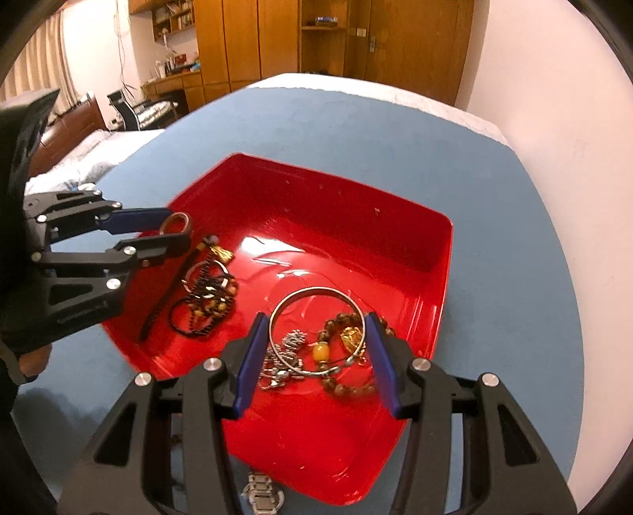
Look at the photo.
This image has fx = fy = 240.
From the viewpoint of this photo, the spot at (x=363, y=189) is 21.7 centimetres away.
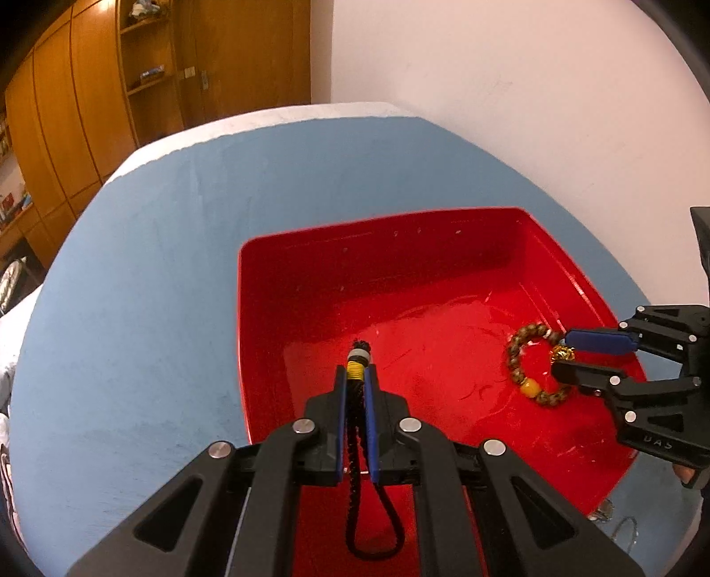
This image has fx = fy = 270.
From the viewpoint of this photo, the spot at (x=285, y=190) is 34.8 centimetres away.
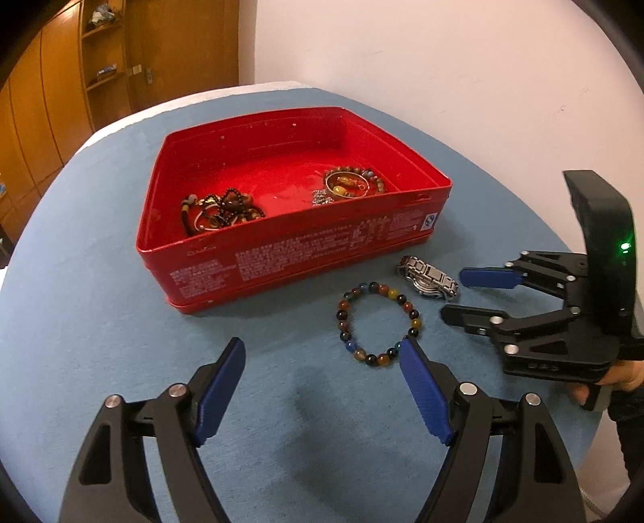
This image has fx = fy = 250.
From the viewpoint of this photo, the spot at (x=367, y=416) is 13.1 centimetres away.
